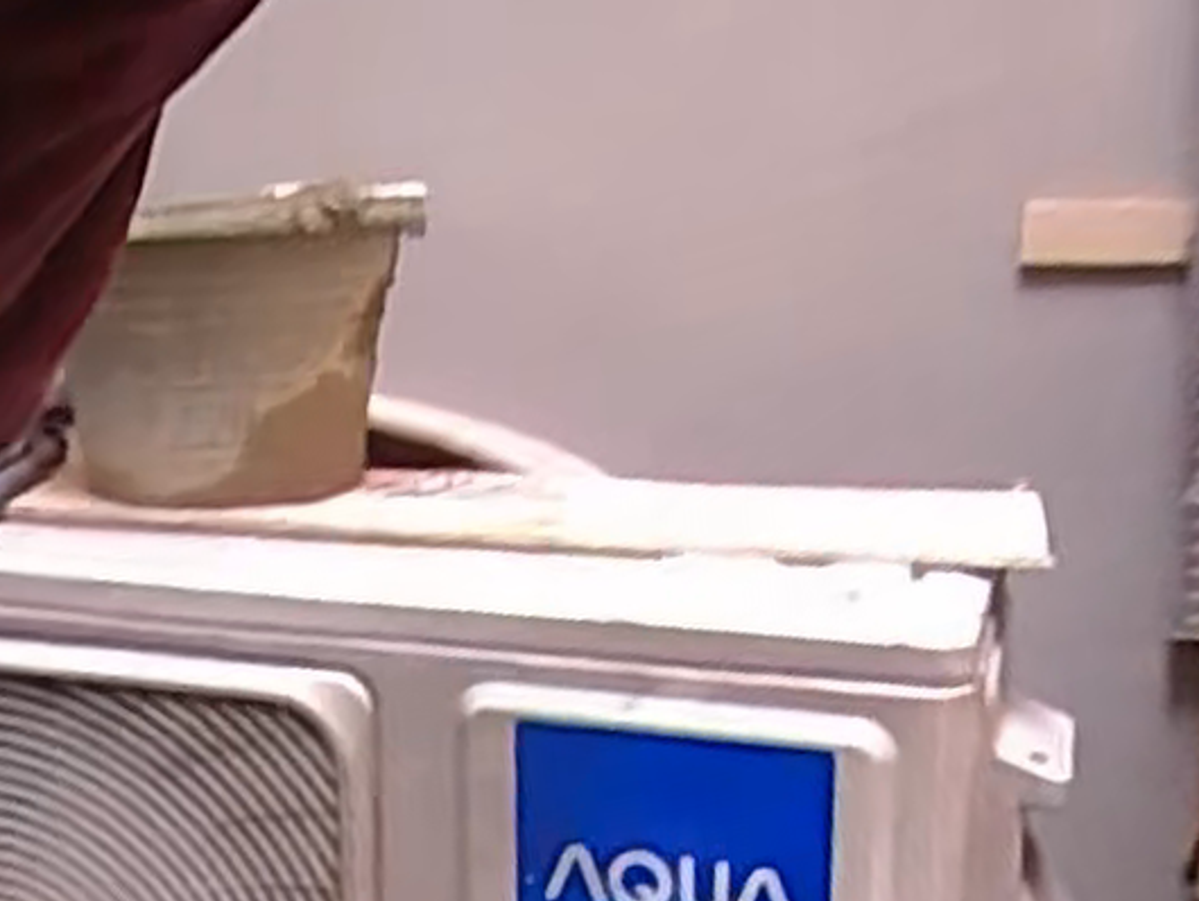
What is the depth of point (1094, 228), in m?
1.083
